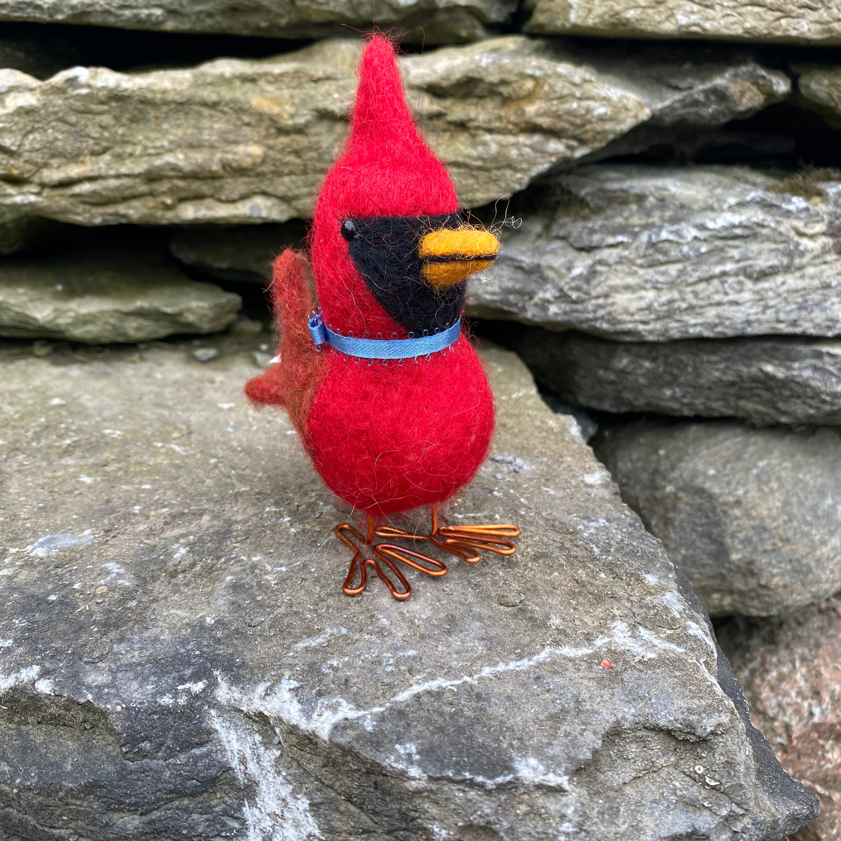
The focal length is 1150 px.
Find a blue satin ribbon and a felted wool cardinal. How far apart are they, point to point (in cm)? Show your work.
Blue satin ribbon: pixel (382, 344), depth ≈ 25.0 cm
Felted wool cardinal: pixel (384, 338), depth ≈ 25.0 cm
Difference in the image plane ≈ 0.1 cm
Depth difference = 25.0 - 25.0 = 0.0 cm
Straight-line distance = sqrt(difference in the image plane^2 + depth difference^2) = sqrt(0.1^2 + 0.0^2) = 0.1 cm
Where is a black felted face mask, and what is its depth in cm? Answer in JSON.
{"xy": [404, 269], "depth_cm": 24.1}
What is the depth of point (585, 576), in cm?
27.6
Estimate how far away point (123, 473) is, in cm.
31.6
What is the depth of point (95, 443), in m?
0.33
